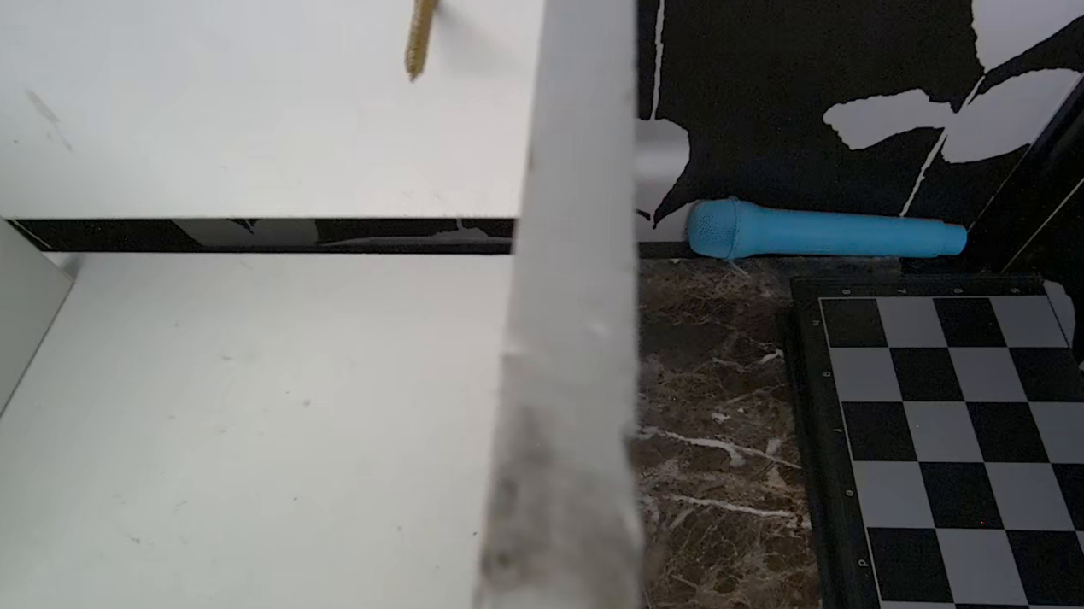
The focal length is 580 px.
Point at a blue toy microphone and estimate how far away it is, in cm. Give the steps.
Location: (732, 226)
Opposite edges: (688, 228), (964, 228)
Span in the image = 964 - 688 = 276 px
Physical span ≈ 23.1 cm
Distance from the camera = focal length · physical span / span in the image = 580 · 23.1 / 276 = 48.5 cm
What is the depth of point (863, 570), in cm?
33.6
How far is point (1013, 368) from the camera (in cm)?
38.5
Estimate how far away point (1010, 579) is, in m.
0.327
